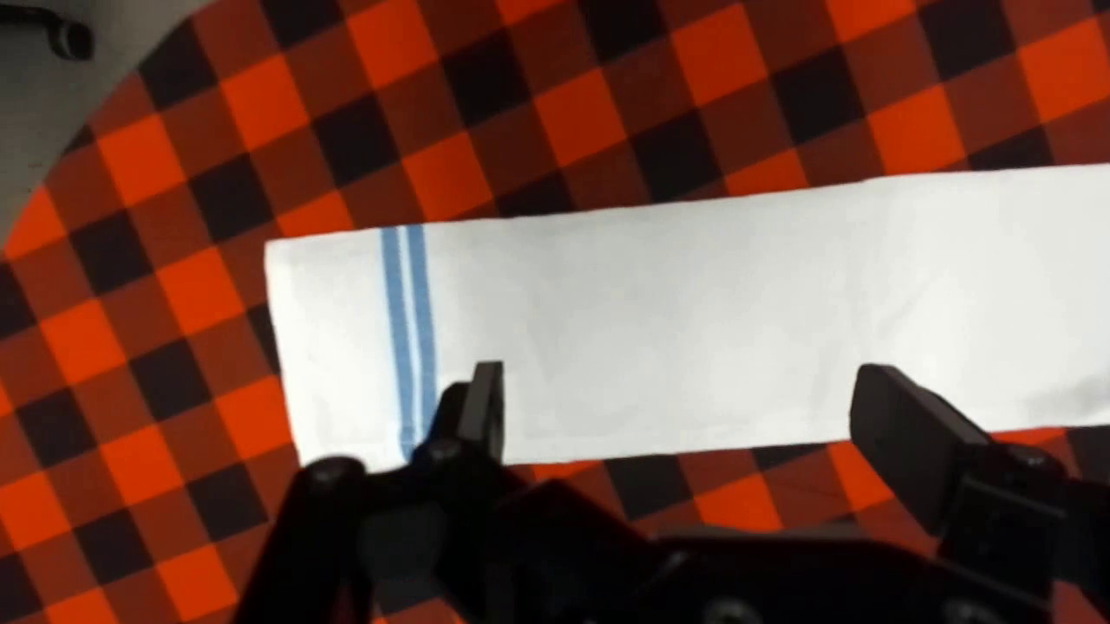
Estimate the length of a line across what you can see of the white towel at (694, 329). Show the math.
True size: about 14.1 cm
Edges: (686, 202), (703, 451)
Size in pixels = sqrt((703 - 686)^2 + (451 - 202)^2) = 250 px
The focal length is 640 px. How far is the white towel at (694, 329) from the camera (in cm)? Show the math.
Distance from the camera = focal length * true size / size in pixels = 640 * 14.1 / 250 = 36.1 cm
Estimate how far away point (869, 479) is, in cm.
36.2
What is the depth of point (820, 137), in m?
0.343
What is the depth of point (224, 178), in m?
0.364
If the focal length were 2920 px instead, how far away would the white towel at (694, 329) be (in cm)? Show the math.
Distance from the camera = focal length * true size / size in pixels = 2920 * 14.1 / 250 = 164.7 cm
